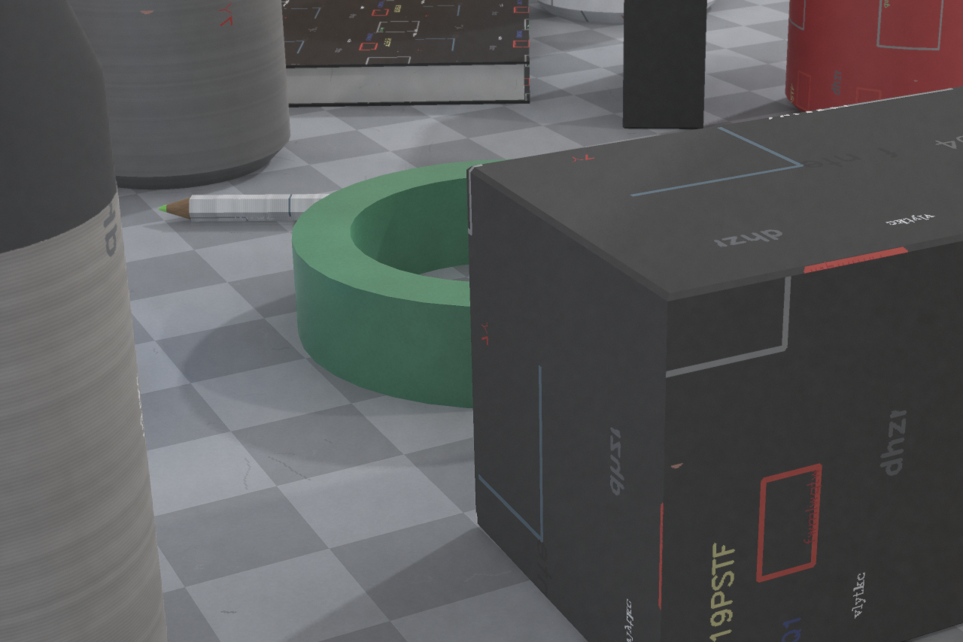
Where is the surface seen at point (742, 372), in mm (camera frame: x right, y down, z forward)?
(38, 8, 247)

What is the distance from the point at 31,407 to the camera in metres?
0.208

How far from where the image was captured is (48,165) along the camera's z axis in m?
0.201

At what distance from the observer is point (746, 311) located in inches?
9.60

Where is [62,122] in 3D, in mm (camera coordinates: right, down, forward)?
(-50, -24, 202)

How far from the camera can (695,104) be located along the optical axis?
1.822 feet

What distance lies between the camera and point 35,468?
0.211m

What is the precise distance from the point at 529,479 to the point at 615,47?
0.396 m

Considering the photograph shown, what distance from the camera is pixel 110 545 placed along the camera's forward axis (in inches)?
8.81

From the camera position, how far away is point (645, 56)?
0.551 meters

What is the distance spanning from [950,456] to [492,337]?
0.262 feet

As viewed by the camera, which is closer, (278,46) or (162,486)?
(162,486)

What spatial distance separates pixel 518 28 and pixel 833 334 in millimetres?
399

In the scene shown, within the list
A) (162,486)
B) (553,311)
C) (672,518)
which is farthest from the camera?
(162,486)

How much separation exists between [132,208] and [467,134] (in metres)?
0.119

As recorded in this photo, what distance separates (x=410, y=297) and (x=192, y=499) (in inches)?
2.59

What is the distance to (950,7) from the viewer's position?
0.516 meters

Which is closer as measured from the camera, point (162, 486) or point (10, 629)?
point (10, 629)

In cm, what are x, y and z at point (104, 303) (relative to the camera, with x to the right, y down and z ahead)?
(-4.8, -0.2, 21.5)

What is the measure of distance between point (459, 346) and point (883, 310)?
0.127m

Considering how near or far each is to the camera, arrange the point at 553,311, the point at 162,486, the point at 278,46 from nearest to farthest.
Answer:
1. the point at 553,311
2. the point at 162,486
3. the point at 278,46

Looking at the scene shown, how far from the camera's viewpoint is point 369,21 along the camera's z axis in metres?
0.649
